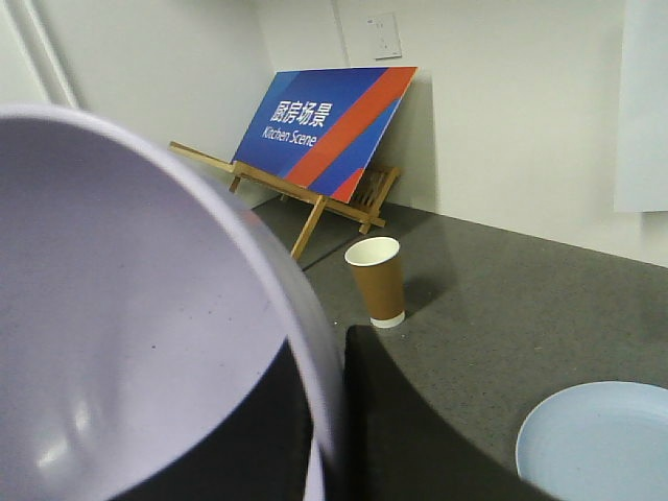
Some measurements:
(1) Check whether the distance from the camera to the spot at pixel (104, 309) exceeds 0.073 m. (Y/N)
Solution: Y.
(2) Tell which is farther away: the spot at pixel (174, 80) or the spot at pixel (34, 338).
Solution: spot at pixel (174, 80)
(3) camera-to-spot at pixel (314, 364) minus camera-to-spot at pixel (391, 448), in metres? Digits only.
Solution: 0.024
